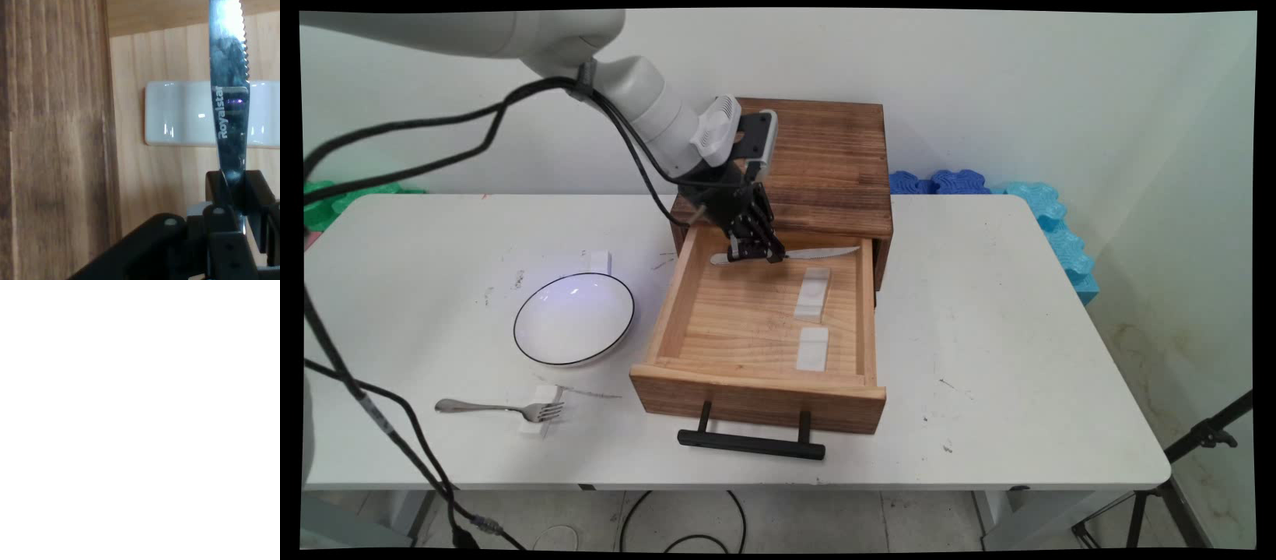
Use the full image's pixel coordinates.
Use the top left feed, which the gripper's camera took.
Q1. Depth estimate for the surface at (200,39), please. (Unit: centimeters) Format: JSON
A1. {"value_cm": 31.8}

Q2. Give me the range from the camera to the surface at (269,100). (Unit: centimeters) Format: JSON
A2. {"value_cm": 28.4}

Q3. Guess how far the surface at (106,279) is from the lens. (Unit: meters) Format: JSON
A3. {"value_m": 0.114}

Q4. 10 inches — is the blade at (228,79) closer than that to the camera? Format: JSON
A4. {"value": true}

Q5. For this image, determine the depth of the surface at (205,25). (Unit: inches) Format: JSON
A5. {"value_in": 12.5}

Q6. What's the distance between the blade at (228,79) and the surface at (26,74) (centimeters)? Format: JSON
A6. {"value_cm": 10.4}

